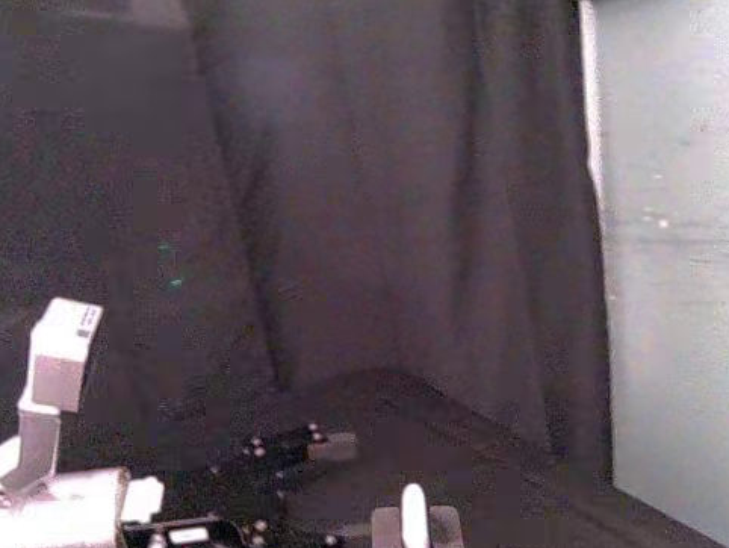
Input: What distance is the spot at pixel (x=120, y=50) from the camera at?
Output: 686 millimeters
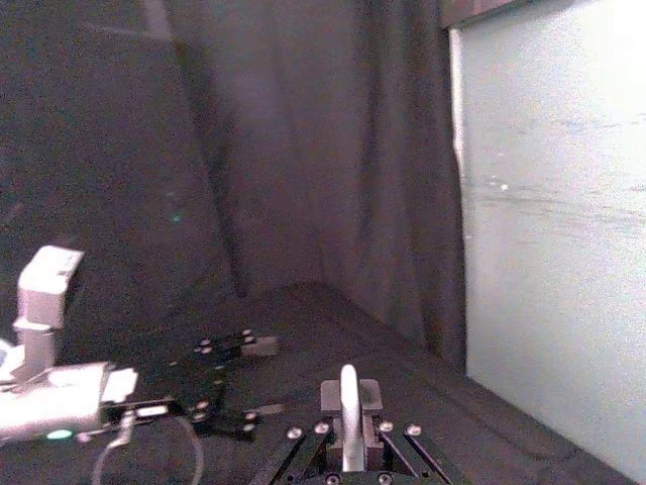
Input: What distance is the spot at pixel (x=292, y=261) from the camera at?
Output: 821 millimeters
